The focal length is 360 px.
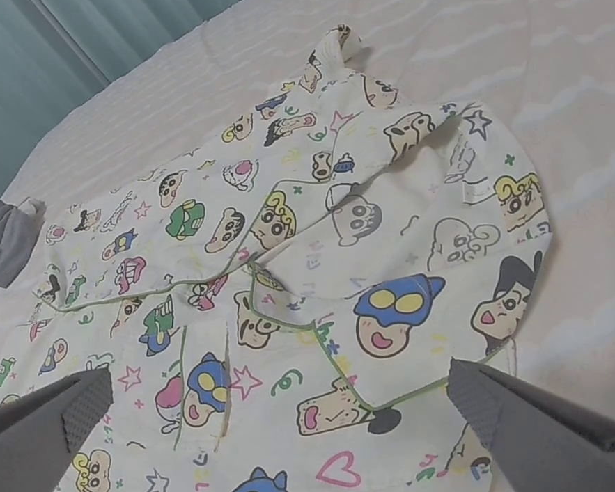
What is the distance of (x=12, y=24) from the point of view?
116.0 centimetres

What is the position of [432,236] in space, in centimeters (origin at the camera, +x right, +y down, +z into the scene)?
(8.1, -0.5, 23.0)

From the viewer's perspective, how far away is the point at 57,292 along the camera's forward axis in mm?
399

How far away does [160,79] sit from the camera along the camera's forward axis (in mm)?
855

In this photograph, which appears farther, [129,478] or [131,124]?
[131,124]

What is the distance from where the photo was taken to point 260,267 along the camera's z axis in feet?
0.927

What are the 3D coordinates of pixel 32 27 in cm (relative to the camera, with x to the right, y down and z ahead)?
(-128.7, -99.4, 119.9)

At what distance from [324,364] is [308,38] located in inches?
20.48

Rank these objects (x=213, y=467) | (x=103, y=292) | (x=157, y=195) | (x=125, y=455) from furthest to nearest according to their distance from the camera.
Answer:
(x=157, y=195) > (x=103, y=292) > (x=125, y=455) > (x=213, y=467)

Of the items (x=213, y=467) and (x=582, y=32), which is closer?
(x=213, y=467)

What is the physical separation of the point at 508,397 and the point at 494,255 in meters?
0.115

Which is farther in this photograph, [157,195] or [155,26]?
[155,26]

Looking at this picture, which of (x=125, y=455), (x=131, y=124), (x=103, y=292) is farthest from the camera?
(x=131, y=124)

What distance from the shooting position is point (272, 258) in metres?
0.284

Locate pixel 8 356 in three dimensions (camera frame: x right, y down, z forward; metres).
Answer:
(-0.387, 0.161, 0.379)

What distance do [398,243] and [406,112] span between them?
0.372 ft

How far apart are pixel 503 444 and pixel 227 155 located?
0.390 meters

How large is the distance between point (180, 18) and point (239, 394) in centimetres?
163.5

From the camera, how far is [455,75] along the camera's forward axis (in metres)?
0.310

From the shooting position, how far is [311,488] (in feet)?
0.574

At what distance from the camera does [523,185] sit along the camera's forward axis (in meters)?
0.207

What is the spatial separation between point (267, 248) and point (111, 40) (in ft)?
5.437

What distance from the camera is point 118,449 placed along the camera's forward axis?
24.0cm
